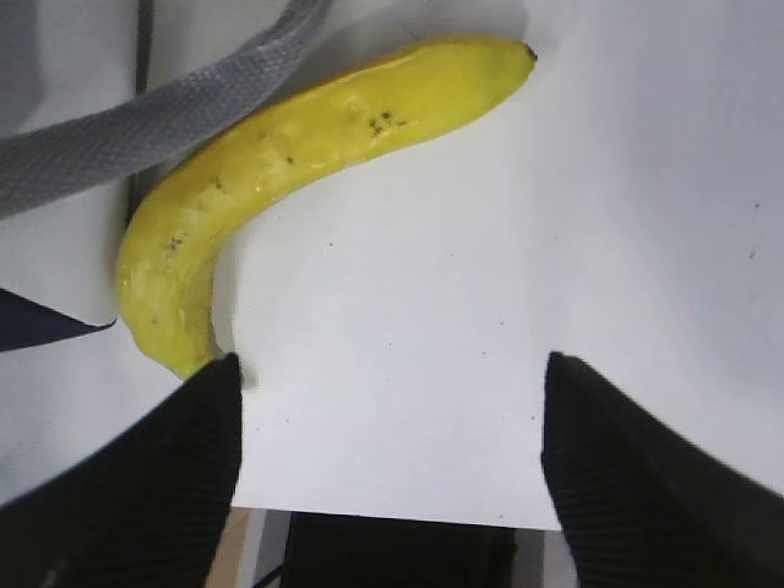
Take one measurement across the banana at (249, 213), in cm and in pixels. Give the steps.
Actual span ≈ 17.6 cm
Edges: (127, 322), (452, 35)
Span in pixels = √((452 - 127)² + (322 - 35)²) = 434 px
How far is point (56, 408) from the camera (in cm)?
33.4
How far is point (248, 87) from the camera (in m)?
0.189
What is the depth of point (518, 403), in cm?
28.1
